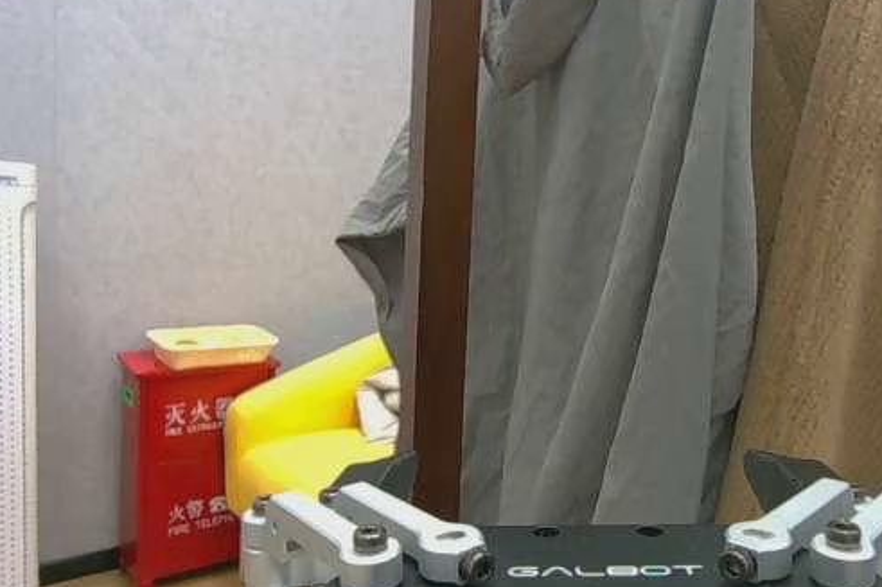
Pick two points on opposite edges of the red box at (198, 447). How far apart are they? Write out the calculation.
True size ≈ 49.9 cm
Opposite edges: (198, 366), (200, 571)
Apparent size = √((200 - 198)² + (571 - 366)²) = 205 px
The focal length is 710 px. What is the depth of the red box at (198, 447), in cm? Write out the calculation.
Depth = focal length · true size / apparent size = 710 · 49.9 / 205 = 172.8 cm
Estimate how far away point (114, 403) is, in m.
1.804
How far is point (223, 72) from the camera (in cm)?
194.7
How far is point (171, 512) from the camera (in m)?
1.644
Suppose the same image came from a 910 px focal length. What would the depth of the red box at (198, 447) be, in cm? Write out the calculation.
Depth = focal length · true size / apparent size = 910 · 49.9 / 205 = 221.5 cm
